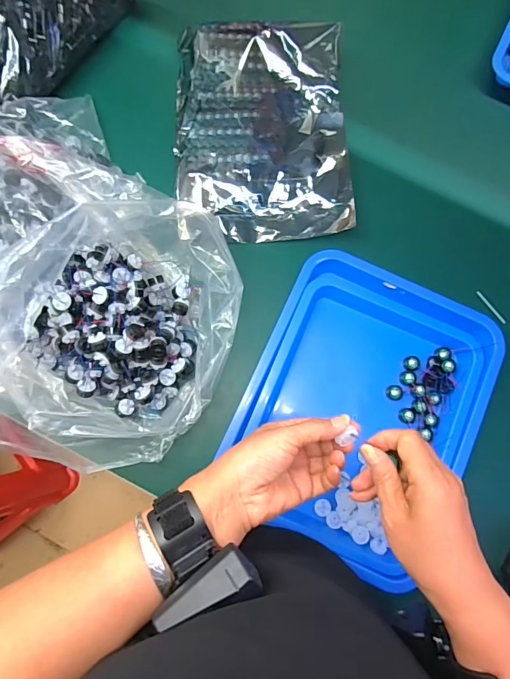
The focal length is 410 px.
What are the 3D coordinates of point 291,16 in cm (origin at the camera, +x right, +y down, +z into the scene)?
(6.7, -58.7, 74.5)

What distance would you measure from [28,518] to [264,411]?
990 millimetres

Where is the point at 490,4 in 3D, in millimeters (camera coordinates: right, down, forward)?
(384, -546, 668)

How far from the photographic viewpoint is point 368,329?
0.59 m

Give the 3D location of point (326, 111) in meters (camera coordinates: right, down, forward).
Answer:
(0.107, -0.345, 0.620)

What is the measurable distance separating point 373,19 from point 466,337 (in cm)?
58.0

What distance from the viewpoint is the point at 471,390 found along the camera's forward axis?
1.811 feet

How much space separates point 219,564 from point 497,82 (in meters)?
0.80

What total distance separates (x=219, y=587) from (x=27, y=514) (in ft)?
3.69

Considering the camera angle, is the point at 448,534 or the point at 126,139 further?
the point at 126,139

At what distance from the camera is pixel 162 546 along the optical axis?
0.28 m

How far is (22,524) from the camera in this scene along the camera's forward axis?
45.74 inches

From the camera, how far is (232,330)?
1.738 feet

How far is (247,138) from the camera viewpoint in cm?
62.0

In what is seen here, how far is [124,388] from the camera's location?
0.55 meters

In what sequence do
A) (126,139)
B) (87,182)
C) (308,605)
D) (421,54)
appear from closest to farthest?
(308,605) < (87,182) < (421,54) < (126,139)

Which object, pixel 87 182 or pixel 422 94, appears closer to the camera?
pixel 87 182

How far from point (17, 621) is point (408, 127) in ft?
2.60

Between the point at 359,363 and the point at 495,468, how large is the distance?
0.25 metres

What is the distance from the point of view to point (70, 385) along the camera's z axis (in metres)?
0.52

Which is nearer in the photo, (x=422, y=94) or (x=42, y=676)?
(x=42, y=676)

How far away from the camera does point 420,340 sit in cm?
58.2

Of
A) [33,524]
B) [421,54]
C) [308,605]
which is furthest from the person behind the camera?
[33,524]
